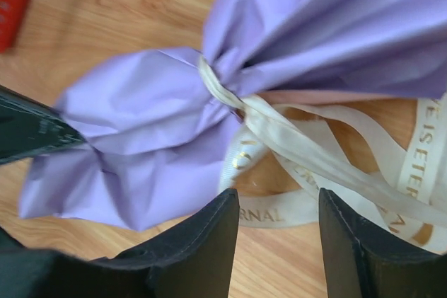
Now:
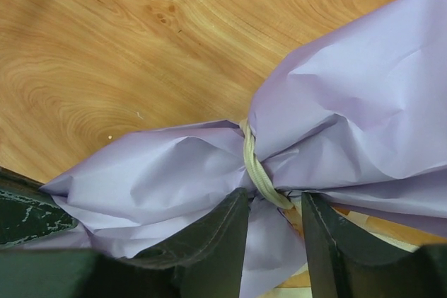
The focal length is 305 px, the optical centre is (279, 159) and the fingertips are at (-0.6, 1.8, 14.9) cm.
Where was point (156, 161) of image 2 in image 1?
[127, 73]
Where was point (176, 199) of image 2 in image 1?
[147, 106]
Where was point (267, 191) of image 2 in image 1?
[218, 91]
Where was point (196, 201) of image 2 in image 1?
[164, 108]
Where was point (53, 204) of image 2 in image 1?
[60, 119]
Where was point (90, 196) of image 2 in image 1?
[83, 108]
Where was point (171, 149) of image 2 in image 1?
[137, 62]
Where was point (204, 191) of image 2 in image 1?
[170, 98]
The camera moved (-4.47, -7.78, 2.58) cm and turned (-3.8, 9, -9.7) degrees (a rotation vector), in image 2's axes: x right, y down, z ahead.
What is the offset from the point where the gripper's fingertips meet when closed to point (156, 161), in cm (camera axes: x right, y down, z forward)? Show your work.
Match in image 1: (127, 73)
Lens distortion: small
Corrected for the turn = (127, 73) rotated by (3.8, -9, 9.7) degrees = (78, 9)
Disparity in y = 9 - 161 = -152 px
Pixels from centre = 9 - 159 = -150 px
Depth = (focal length * move down - pixels from centre * move ahead) / disparity = (305 * (-7.78) - (-150) * 2.58) / (-152) = (-2372.9 - (-387)) / (-152) = -1985.9 / (-152) = 13.1 cm
Right of the camera = (x - centre x) * depth / focal length = (156 - 279) * 13.1 / 305 = -5.3 cm
Down from the camera = (y - centre y) * depth / focal length = (161 - 159) * 13.1 / 305 = 0.1 cm
From the fingertips = (right, down, depth) - fingertips = (-5.3, 0.1, 13.1) - (-0.6, 1.8, 14.9) = (-4.7, -1.7, -1.8) cm
Between the fingers? no
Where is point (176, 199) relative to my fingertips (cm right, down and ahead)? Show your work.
Match in image 1: (147, 106)
Lens distortion: small
Corrected for the turn = (147, 106) rotated by (3.8, -9, 9.7) degrees = (97, 51)
Disparity in y = 51 - 199 = -148 px
Pixels from centre = 51 - 159 = -108 px
Depth = (focal length * move down - pixels from centre * move ahead) / disparity = (305 * (-7.78) - (-108) * 2.58) / (-148) = (-2372.9 - (-278.64)) / (-148) = -2094.26 / (-148) = 14.2 cm
Right of the camera = (x - centre x) * depth / focal length = (176 - 279) * 14.2 / 305 = -4.8 cm
Down from the camera = (y - centre y) * depth / focal length = (199 - 159) * 14.2 / 305 = 1.9 cm
From the fingertips = (right, down, depth) - fingertips = (-4.8, 1.9, 14.2) - (-0.6, 1.8, 14.9) = (-4.2, 0.1, -0.7) cm
Between the fingers? maybe
